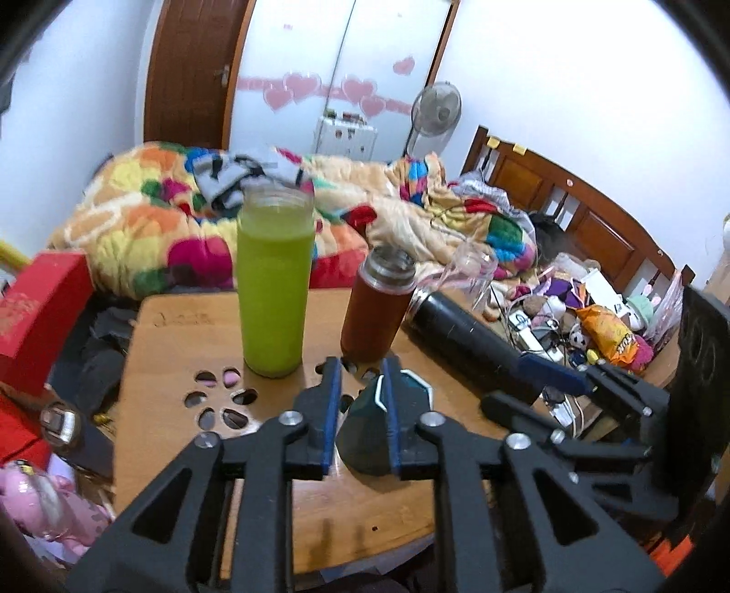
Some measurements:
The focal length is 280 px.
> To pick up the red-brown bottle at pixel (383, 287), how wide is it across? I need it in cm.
A gripper closing on the red-brown bottle at pixel (383, 287) needs an opening of about 5.7 cm.
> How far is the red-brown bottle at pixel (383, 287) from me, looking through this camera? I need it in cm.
The red-brown bottle at pixel (383, 287) is at a depth of 25.5 cm.
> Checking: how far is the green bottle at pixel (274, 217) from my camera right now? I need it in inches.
The green bottle at pixel (274, 217) has a depth from the camera of 7.0 in.
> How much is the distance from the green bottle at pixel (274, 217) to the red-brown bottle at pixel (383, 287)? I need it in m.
The estimated distance from the red-brown bottle at pixel (383, 287) to the green bottle at pixel (274, 217) is 0.119 m.
